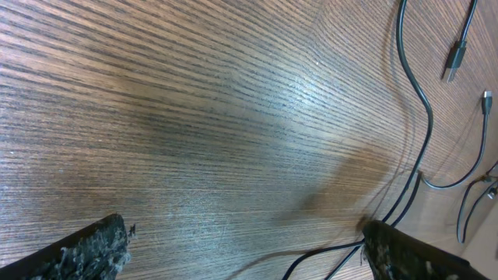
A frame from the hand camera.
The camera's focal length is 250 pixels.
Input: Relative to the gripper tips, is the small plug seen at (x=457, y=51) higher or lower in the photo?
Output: higher
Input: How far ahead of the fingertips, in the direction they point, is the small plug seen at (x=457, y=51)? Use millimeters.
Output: approx. 156 millimetres
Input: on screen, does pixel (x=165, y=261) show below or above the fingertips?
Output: below
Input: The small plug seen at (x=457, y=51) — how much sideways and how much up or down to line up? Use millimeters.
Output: 179 millimetres right; 47 millimetres up
